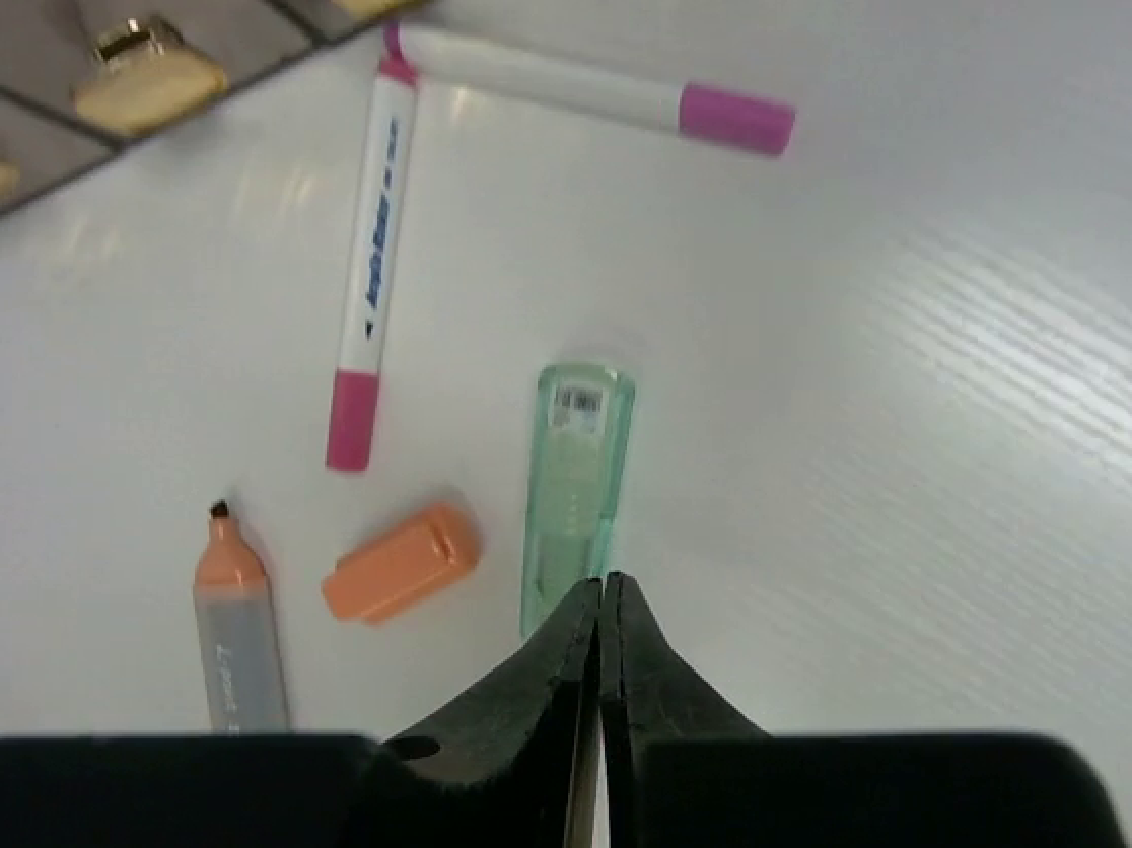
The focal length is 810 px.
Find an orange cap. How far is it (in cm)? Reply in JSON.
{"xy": [429, 552], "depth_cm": 23.1}
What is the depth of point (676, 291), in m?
0.23
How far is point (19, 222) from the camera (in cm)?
26.8
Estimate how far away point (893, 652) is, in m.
0.22
